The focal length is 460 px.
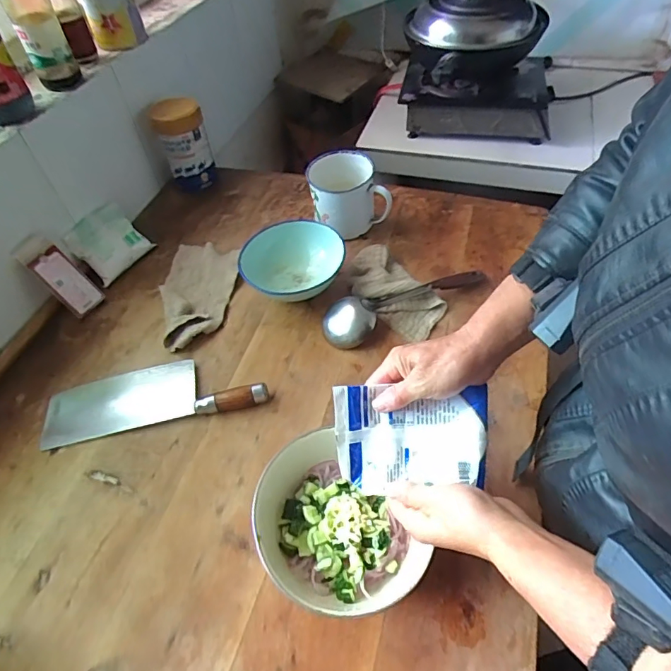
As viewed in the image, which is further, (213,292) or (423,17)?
(423,17)

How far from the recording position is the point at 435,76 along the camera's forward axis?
932 mm

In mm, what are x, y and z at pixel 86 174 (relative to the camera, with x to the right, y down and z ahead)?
(-512, -330, 944)

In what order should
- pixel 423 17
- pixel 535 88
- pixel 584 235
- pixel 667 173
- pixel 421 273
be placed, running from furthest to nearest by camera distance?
1. pixel 535 88
2. pixel 423 17
3. pixel 421 273
4. pixel 584 235
5. pixel 667 173

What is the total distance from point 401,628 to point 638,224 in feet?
1.59

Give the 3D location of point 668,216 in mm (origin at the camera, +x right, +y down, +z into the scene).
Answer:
(163, -58, 225)

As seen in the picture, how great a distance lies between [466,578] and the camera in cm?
54.5

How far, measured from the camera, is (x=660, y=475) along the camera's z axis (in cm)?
21.6

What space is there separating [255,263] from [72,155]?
451 millimetres

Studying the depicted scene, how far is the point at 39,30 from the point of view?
828mm

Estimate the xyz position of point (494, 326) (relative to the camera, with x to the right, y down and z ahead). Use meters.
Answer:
(0.150, -0.008, 0.433)

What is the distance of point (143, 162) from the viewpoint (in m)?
1.04

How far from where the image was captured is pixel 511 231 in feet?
3.00

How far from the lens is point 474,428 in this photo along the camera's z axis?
471 mm

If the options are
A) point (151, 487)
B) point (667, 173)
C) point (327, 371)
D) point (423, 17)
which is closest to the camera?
point (667, 173)

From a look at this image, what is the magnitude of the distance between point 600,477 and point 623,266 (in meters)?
0.23

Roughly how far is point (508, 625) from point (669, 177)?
1.631 feet

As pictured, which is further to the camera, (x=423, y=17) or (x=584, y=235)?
(x=423, y=17)

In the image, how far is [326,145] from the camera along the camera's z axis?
1.74 m

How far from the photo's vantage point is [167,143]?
3.320 ft

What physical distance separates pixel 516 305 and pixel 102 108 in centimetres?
93.4

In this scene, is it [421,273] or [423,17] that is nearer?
[421,273]

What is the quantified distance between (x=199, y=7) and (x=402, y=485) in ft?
4.46
